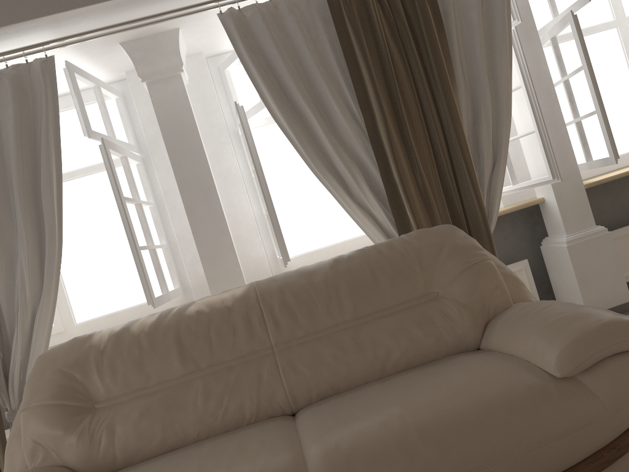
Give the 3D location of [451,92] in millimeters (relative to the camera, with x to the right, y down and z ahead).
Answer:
(688, -722, 2740)

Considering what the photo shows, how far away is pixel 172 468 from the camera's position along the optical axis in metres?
1.59

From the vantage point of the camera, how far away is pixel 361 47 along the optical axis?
8.81 feet

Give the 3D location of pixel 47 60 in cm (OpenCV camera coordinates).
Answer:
(-129, -85, 263)

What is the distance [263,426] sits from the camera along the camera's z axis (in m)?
1.77

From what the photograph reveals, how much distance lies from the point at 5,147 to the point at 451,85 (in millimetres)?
2204

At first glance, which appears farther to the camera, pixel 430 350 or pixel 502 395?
pixel 430 350

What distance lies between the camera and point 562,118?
330cm

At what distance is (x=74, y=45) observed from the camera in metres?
2.81

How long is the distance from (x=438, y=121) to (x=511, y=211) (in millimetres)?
929

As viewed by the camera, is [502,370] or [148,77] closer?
[502,370]

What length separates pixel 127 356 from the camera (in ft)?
6.33

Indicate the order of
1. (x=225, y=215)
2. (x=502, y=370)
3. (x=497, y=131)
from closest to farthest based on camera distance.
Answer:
(x=502, y=370), (x=497, y=131), (x=225, y=215)

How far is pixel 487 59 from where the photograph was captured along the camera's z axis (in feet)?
9.61

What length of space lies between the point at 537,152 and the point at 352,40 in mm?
1390

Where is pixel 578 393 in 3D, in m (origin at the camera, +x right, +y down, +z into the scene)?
(0.70, 0.42, 1.44)

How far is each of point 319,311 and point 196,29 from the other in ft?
6.34

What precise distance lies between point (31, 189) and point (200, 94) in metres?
1.22

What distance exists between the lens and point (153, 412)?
1.81 metres

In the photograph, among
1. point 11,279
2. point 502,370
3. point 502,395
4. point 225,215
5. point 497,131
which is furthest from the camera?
point 225,215

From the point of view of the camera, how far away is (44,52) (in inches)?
110

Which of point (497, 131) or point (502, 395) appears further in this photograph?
point (497, 131)

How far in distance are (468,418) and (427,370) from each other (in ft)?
1.22
